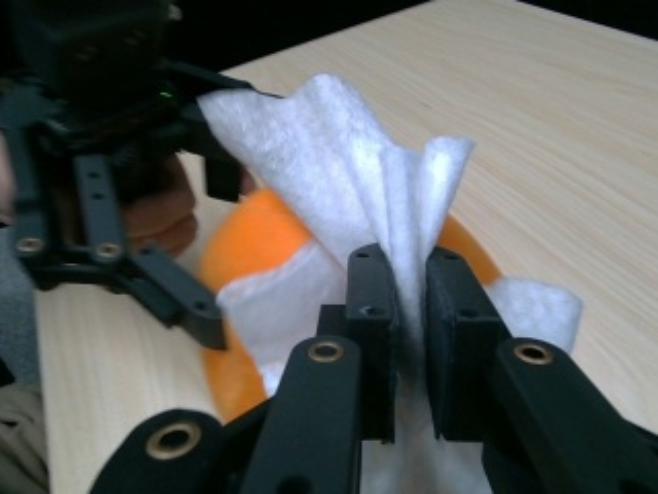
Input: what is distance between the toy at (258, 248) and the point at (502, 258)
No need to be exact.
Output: 187 mm
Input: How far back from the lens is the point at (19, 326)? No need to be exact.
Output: 1212 mm
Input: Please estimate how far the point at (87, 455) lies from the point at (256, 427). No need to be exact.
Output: 205 mm
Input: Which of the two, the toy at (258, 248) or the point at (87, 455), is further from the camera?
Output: the point at (87, 455)
